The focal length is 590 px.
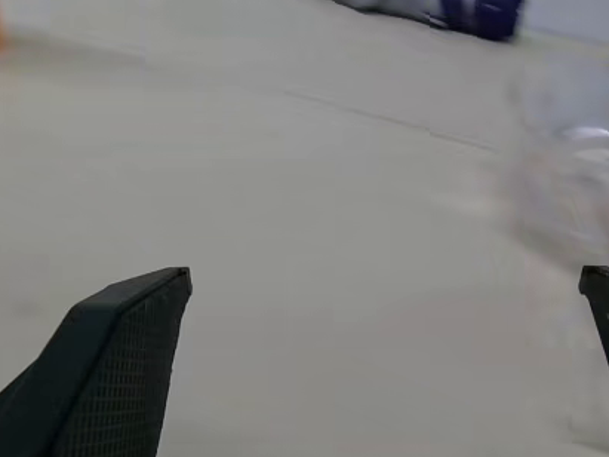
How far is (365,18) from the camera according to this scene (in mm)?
556

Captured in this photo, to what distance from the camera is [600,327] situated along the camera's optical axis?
0.317 ft

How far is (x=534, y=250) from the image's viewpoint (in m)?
0.222

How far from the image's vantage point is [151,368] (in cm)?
8.4

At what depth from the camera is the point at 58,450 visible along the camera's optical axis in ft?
0.194

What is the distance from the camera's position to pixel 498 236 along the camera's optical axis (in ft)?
0.755

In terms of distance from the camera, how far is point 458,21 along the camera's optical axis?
21.23 inches

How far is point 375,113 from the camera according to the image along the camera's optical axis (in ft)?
1.105

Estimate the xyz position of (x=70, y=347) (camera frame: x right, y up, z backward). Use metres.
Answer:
(-0.027, -0.014, -0.069)

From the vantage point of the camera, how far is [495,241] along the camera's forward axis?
227 millimetres
